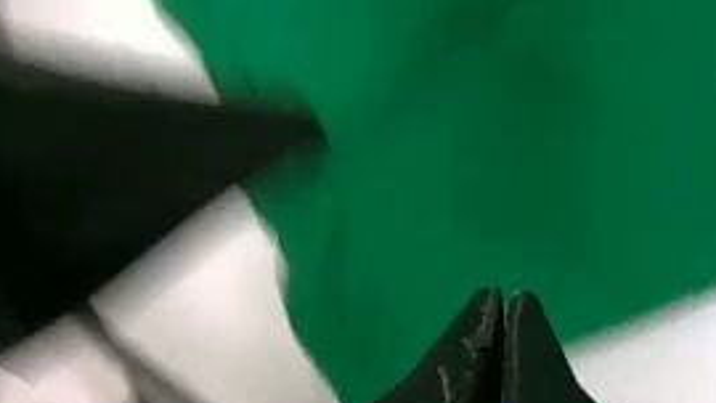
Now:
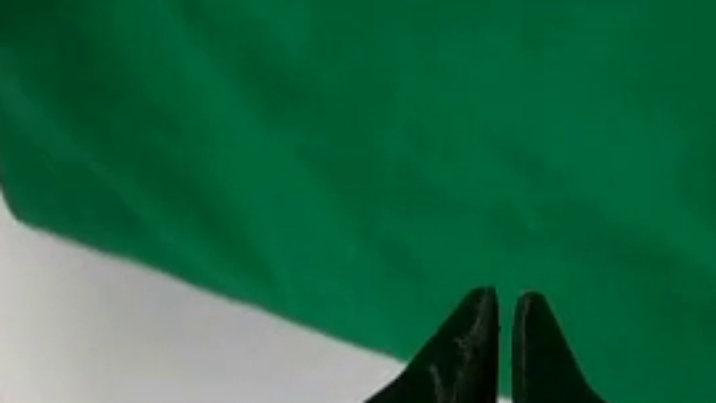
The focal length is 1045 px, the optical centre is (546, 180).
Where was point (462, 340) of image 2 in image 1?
on the gripper
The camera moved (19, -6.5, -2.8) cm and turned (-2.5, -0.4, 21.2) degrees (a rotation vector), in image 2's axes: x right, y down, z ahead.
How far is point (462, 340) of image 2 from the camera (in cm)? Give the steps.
Same point in image 1: it moves with the camera, so can't triangulate
Depth by eye ≈ 12.3 cm
